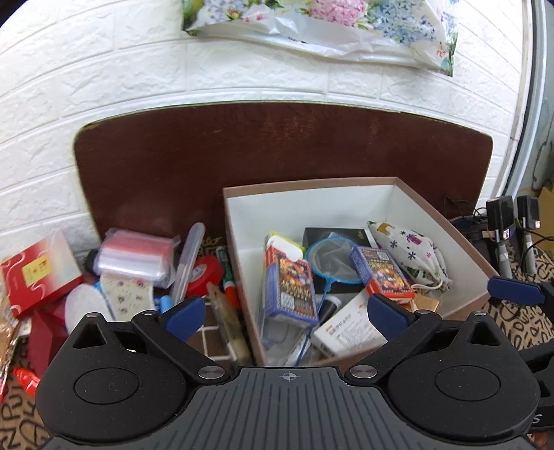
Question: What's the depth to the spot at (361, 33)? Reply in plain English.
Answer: Roughly 27.0cm.

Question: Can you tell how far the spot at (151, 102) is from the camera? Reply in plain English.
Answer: Its depth is about 27.8cm.

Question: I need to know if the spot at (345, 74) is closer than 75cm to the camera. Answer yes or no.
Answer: yes

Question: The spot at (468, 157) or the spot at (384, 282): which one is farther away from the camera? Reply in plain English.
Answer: The spot at (468, 157) is further.

